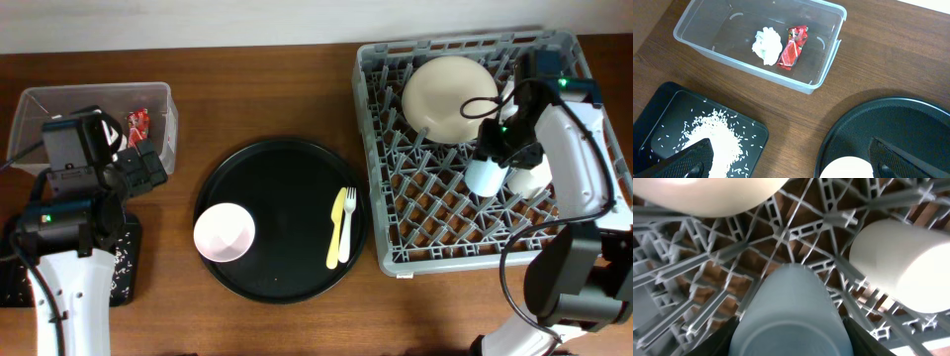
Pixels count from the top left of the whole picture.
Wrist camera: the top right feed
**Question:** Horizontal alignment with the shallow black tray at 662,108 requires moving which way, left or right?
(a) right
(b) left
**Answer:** (b)

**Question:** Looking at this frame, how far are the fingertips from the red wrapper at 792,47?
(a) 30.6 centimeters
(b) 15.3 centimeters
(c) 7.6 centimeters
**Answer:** (a)

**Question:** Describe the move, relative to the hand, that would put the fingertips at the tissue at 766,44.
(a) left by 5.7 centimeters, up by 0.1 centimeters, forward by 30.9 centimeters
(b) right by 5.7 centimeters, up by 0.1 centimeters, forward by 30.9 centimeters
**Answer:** (a)

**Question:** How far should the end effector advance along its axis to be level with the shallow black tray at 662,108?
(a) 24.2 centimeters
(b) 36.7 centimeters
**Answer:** (a)

